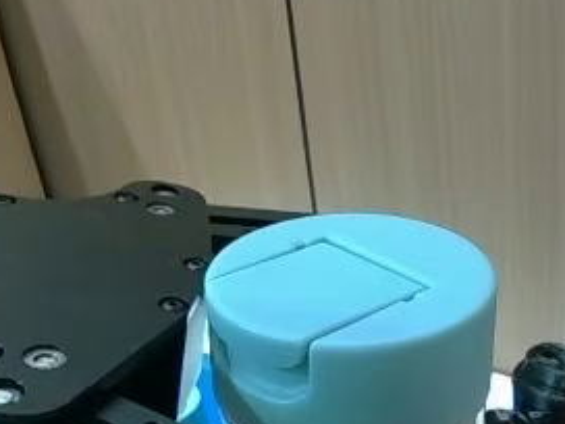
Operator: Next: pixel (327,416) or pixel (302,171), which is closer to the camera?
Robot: pixel (327,416)
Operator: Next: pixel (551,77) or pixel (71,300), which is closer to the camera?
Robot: pixel (71,300)
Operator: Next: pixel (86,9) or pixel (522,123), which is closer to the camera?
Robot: pixel (522,123)
